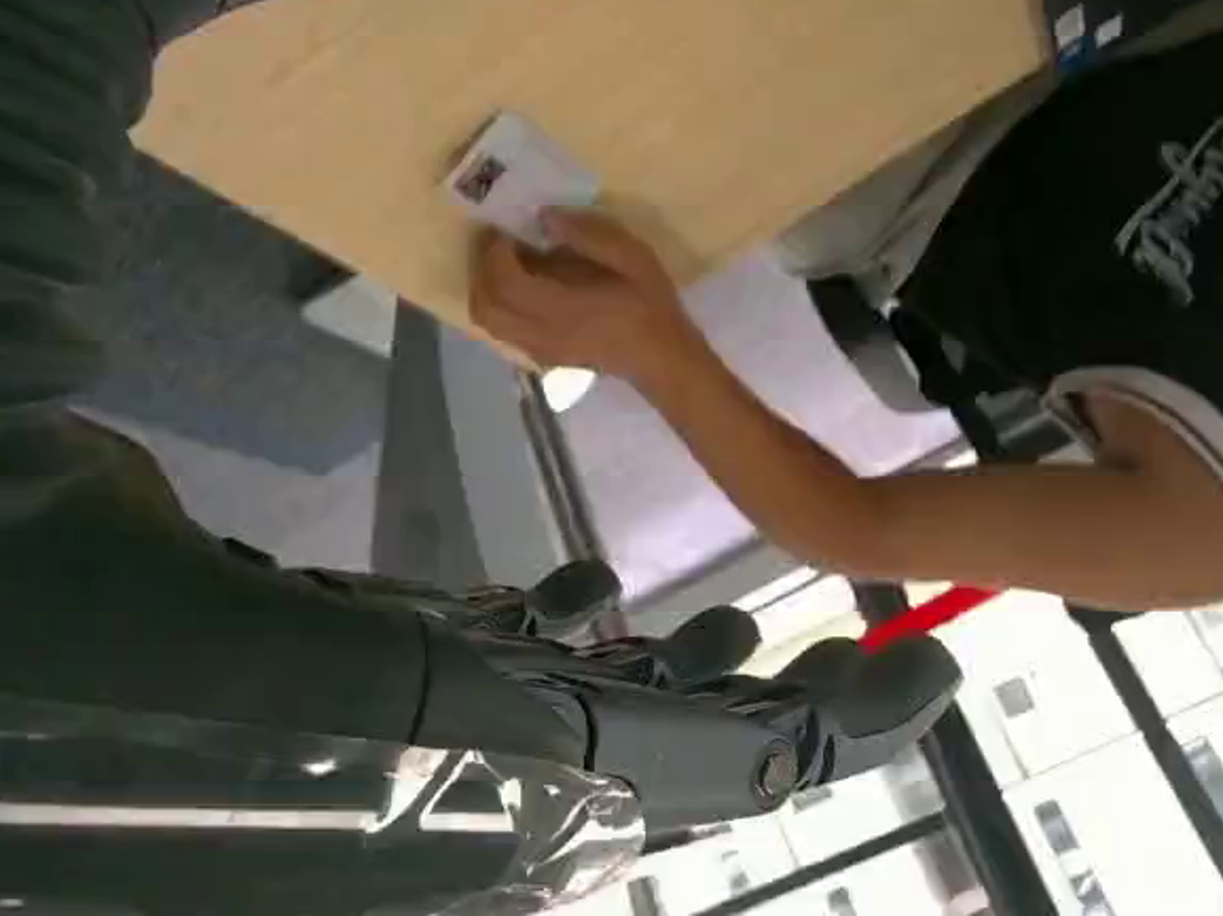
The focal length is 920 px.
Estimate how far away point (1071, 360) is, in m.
0.734
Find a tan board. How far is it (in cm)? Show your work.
Location: (743, 49)
Opposite edges: (197, 177), (1035, 6)
Apparent size = √((1035 - 197)² + (177 - 6)²) = 855 px
Real size ≈ 47.4 cm
Depth = focal length · real size / apparent size = 920 · 47.4 / 855 = 51.0 cm
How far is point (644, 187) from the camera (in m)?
0.563
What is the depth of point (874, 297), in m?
0.990
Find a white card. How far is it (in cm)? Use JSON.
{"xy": [519, 176], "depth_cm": 50.7}
